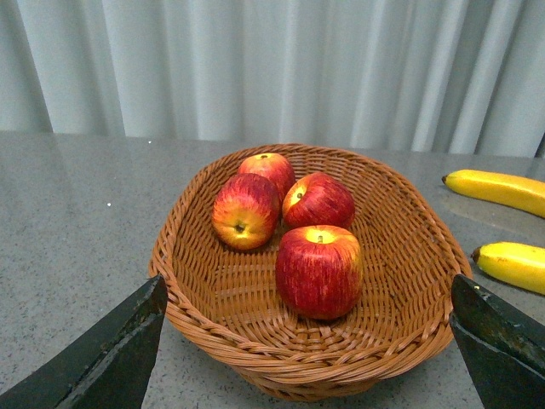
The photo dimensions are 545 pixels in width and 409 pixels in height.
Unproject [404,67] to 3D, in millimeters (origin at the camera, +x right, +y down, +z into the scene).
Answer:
(238, -255, 608)

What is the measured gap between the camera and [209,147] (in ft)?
2.073

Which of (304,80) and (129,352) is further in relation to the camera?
(304,80)

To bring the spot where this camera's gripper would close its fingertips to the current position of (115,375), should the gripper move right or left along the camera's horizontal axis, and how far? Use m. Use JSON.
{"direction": "left", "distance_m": 0.043}

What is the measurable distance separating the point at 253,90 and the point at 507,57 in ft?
1.491

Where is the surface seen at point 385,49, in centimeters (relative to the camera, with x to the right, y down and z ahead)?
(19.3, -27.2, 57.6)

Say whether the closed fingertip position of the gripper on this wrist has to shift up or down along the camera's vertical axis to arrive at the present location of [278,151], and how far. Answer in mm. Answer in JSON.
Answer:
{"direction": "up", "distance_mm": 98}

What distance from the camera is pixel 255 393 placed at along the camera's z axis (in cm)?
22.2

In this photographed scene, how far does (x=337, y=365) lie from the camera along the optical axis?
0.551ft

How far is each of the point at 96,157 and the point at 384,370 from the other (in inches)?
22.42

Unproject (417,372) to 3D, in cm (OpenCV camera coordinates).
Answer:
(10.3, 11.5, 23.8)

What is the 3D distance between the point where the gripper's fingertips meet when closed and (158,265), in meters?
0.159

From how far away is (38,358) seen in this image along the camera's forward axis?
0.792 ft

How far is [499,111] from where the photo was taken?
24.90 inches

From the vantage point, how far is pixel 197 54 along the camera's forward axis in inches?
23.50

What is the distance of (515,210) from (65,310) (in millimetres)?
540

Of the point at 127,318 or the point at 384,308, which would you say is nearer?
the point at 127,318

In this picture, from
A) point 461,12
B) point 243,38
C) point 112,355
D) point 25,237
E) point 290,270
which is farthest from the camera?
point 243,38

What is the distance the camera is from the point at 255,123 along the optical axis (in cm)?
68.9

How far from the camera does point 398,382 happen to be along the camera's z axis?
0.758ft

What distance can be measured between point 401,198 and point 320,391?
0.744ft

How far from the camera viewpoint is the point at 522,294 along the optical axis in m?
0.317

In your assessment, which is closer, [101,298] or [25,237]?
[101,298]

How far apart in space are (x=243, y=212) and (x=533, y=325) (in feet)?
0.818

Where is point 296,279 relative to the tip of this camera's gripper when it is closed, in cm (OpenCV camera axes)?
(0.9, 2.8, 13.9)

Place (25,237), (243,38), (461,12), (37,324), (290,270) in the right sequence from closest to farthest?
(290,270) → (37,324) → (25,237) → (461,12) → (243,38)

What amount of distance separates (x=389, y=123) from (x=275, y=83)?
0.766 ft
